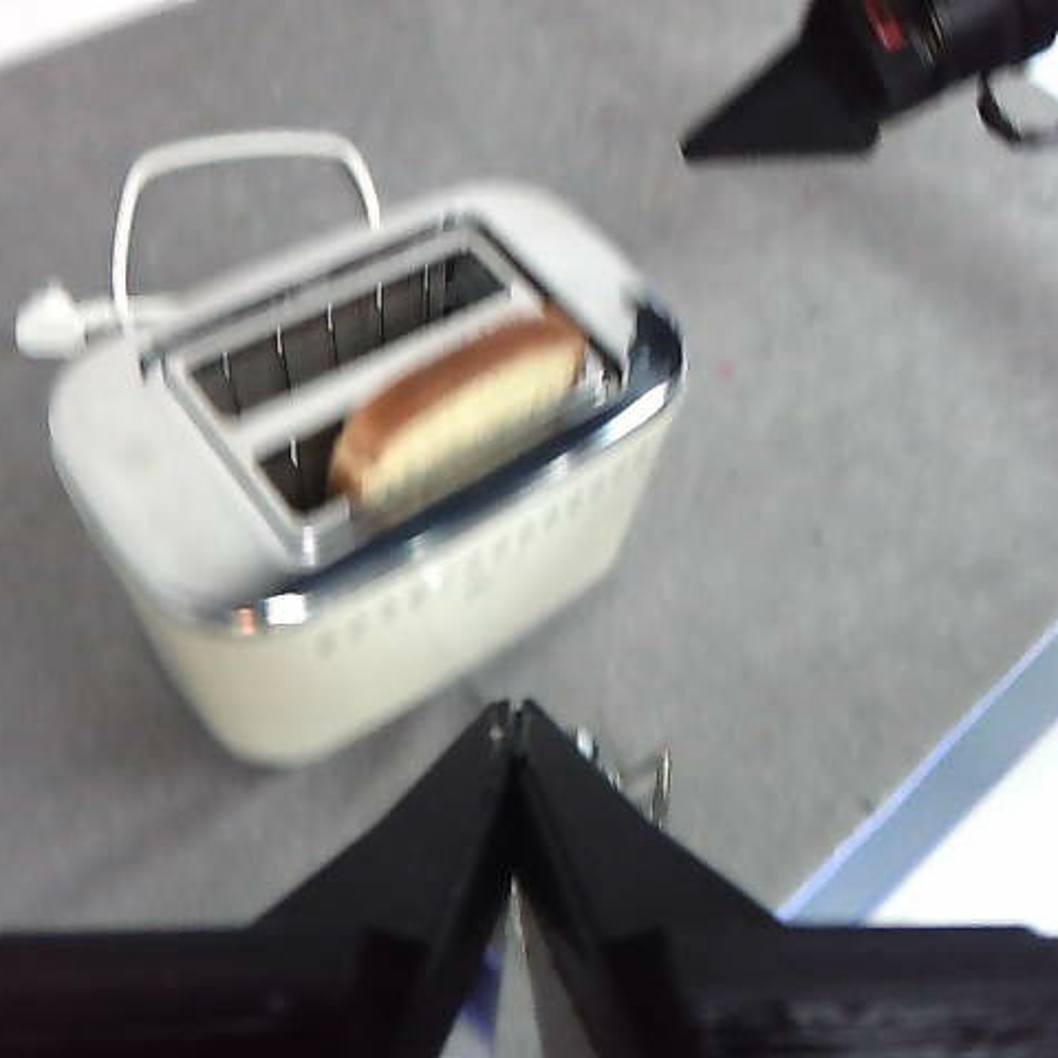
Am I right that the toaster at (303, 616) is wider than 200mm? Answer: Yes
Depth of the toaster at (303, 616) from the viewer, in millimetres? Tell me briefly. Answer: The depth is 347mm.
